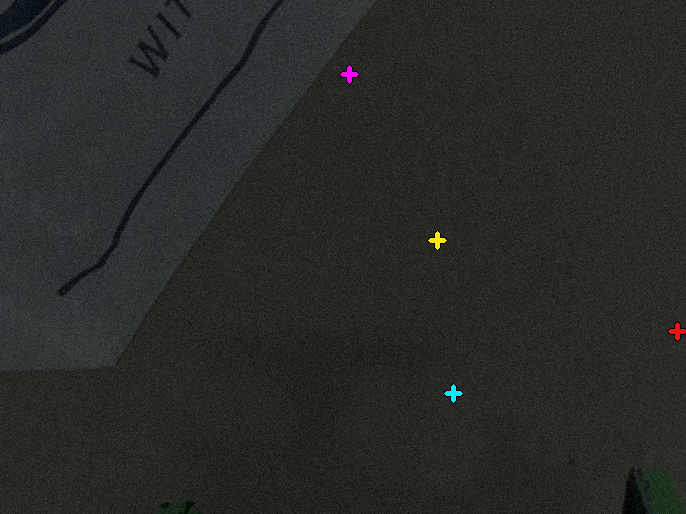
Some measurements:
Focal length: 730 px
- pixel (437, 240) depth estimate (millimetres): 274
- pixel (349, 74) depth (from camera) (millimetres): 291
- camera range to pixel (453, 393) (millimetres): 259
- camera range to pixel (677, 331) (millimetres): 267
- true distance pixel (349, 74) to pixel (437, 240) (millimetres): 77
